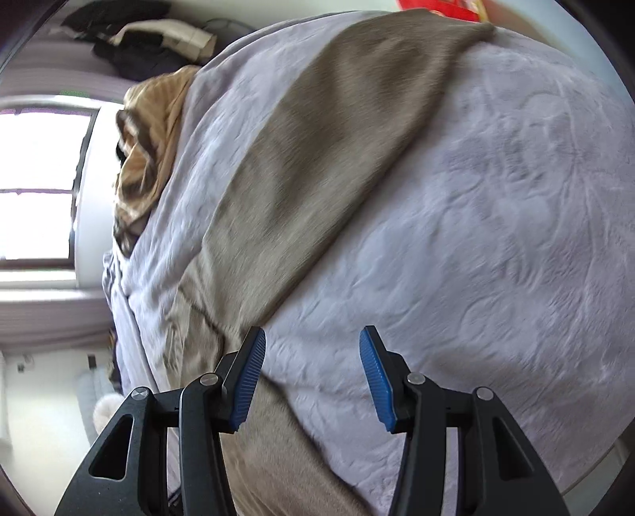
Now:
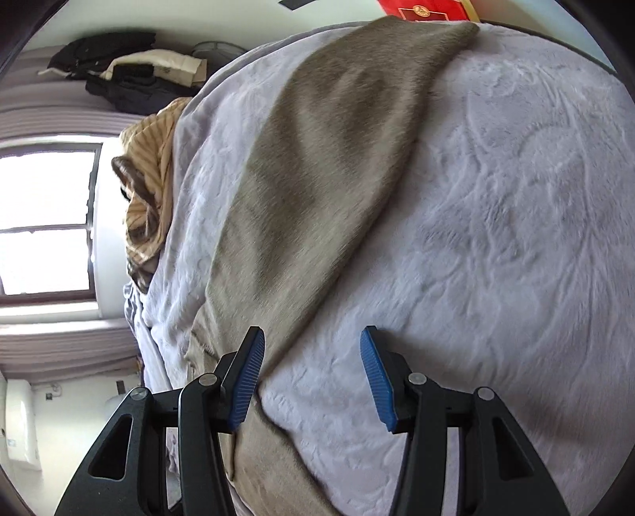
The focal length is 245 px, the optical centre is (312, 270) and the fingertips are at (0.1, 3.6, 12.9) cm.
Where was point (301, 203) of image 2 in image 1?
[331, 138]
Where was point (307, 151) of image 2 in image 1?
[344, 94]
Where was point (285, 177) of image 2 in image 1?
[319, 115]
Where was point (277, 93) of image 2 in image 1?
[319, 48]
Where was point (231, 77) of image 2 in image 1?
[265, 37]
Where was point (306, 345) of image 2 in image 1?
[322, 273]
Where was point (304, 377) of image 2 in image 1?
[316, 309]
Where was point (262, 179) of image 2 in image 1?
[293, 116]
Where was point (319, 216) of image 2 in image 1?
[348, 149]
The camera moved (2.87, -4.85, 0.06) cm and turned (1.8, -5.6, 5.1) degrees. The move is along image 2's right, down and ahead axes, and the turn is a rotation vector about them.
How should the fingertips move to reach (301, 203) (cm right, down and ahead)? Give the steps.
In image 1: (331, 138)
Lens distortion: too large to triangulate
Depth ≈ 15.8 cm
Right of the camera ≈ -0.7 cm
Down from the camera ≈ -4.5 cm
From the fingertips = (right, down, depth) - fingertips = (-0.7, -4.5, 15.8) - (0.1, 3.6, 12.9) = (-0.8, -8.1, 2.9) cm
Between the fingers? no
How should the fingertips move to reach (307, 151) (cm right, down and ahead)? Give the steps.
In image 1: (344, 94)
Lens distortion: too large to triangulate
Depth ≈ 14.3 cm
Right of the camera ≈ -0.3 cm
Down from the camera ≈ -7.5 cm
From the fingertips = (right, down, depth) - fingertips = (-0.3, -7.5, 14.3) - (0.1, 3.6, 12.9) = (-0.4, -11.1, 1.4) cm
Between the fingers? no
